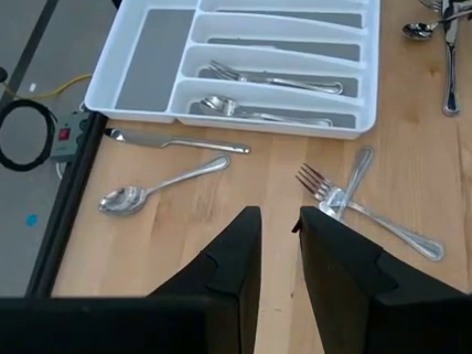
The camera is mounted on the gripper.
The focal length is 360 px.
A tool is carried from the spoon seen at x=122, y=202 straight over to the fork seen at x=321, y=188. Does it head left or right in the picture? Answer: right
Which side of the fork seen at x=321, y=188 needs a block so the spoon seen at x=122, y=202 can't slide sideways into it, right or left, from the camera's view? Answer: left
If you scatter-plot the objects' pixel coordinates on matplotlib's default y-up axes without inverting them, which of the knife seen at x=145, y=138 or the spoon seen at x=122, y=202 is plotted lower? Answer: the knife
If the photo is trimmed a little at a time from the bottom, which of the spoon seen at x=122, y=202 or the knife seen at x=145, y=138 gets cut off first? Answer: the spoon
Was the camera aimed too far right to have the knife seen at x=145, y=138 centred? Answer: yes
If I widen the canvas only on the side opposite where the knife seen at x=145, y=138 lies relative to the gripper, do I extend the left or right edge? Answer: right
